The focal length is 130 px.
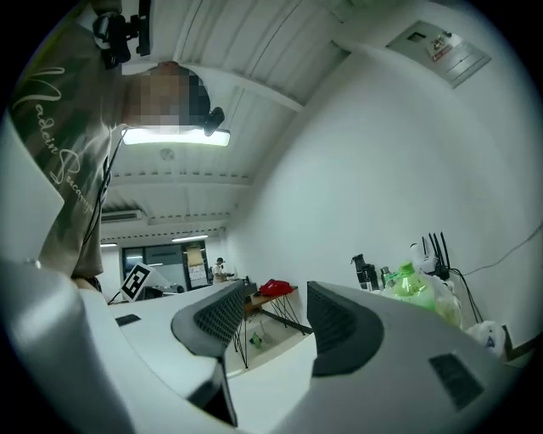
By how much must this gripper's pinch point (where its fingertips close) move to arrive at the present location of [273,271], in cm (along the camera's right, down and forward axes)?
(0.5, 81.7, 189.7)

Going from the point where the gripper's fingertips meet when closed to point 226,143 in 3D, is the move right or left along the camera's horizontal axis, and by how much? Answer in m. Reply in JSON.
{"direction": "left", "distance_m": 0.526}

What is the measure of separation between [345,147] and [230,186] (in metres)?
2.046

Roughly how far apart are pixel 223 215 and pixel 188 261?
2.151 meters

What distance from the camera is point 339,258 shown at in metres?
1.066

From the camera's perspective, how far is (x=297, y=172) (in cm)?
145.5

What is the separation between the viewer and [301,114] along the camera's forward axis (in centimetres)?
129.4

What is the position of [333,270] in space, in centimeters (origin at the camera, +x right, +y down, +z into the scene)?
(57.5, 50.6, 112.4)

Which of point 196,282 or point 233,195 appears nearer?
point 233,195

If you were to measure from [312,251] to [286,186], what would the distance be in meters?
0.873

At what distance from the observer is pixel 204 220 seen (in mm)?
3439

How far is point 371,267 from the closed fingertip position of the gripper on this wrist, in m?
0.851

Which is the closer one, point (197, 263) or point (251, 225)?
point (251, 225)

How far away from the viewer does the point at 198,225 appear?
12.902 ft

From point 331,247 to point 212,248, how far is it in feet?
13.729

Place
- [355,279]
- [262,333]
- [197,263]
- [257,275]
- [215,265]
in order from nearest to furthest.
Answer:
[355,279] < [262,333] < [257,275] < [215,265] < [197,263]

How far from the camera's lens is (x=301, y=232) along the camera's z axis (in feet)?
4.788

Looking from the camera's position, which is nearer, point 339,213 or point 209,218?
point 339,213

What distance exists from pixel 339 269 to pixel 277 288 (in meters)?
0.846

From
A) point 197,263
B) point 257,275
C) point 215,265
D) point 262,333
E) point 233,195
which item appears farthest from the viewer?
point 197,263

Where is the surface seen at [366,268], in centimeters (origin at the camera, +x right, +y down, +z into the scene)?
(57.4, 30.8, 66.3)

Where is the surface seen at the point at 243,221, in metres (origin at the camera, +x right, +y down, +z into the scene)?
(-0.721, 0.069, 2.951)

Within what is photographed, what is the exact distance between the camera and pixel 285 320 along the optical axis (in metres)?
1.816

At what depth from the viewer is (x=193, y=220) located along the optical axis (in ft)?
10.774

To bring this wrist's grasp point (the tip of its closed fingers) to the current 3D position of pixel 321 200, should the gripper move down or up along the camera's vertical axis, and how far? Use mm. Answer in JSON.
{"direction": "up", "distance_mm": 234}

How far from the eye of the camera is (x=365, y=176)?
0.842m

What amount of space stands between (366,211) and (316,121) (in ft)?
3.496
